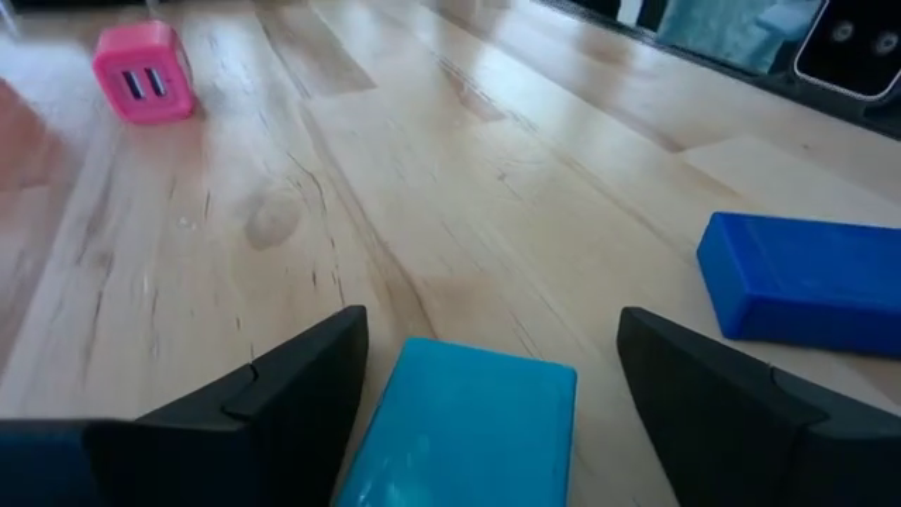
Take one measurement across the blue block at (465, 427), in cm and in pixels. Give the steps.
Physical size ≈ 3.4 cm
Edge pixels: (372, 421), (571, 435)
Size in pixels = √((571 - 372)² + (435 - 421)²) = 199 px
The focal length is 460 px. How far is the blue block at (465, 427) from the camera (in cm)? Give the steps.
Depth = focal length · physical size / size in pixels = 460 · 3.4 / 199 = 7.9 cm
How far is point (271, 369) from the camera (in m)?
0.07
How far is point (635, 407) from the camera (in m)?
0.10
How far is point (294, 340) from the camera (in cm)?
8.6
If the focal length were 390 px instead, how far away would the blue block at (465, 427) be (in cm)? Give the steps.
Depth = focal length · physical size / size in pixels = 390 · 3.4 / 199 = 6.7 cm
